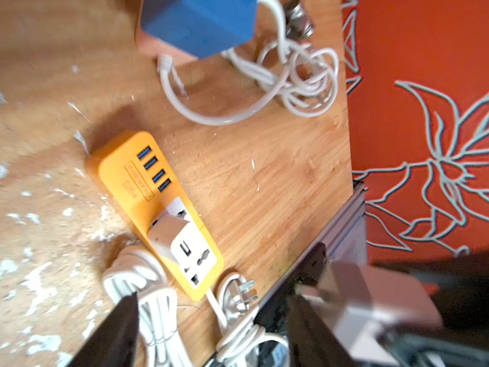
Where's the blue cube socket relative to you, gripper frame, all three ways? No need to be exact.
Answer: left 1 cm; up 9 cm; forward 11 cm
